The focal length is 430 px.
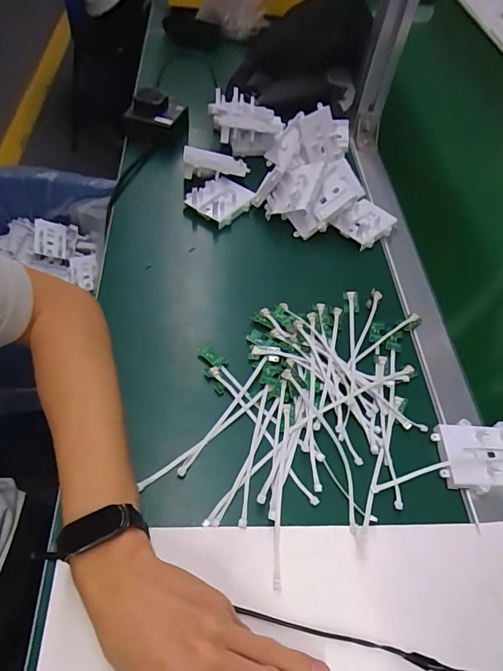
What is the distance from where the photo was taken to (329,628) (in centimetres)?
28.7

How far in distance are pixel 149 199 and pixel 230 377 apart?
285 millimetres

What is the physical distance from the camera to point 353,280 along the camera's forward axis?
515 mm

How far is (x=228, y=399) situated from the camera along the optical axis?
1.330 feet

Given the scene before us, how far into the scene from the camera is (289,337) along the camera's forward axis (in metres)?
0.447

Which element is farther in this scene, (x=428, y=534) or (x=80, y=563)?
(x=428, y=534)

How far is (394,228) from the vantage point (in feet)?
1.928

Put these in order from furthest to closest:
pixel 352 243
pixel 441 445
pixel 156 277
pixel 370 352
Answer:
pixel 352 243, pixel 156 277, pixel 370 352, pixel 441 445

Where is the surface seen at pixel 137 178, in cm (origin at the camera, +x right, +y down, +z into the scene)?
(-14.9, -20.1, 59.5)

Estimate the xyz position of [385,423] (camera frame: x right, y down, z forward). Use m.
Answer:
(0.129, 0.086, 0.401)

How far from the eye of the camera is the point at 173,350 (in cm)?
46.0

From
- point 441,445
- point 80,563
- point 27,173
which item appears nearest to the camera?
point 80,563

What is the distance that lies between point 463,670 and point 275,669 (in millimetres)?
142

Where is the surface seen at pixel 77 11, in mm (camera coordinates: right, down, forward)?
(-549, -1007, 1508)

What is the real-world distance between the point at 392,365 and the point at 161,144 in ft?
1.438

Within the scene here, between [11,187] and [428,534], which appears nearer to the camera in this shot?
[428,534]

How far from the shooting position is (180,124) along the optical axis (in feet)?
2.170

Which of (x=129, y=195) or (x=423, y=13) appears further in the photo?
(x=423, y=13)

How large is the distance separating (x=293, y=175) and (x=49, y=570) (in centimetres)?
50.7

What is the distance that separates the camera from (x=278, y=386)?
1.351ft

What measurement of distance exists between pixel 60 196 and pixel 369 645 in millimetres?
873

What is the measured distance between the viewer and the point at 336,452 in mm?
374

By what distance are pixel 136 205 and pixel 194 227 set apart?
78mm
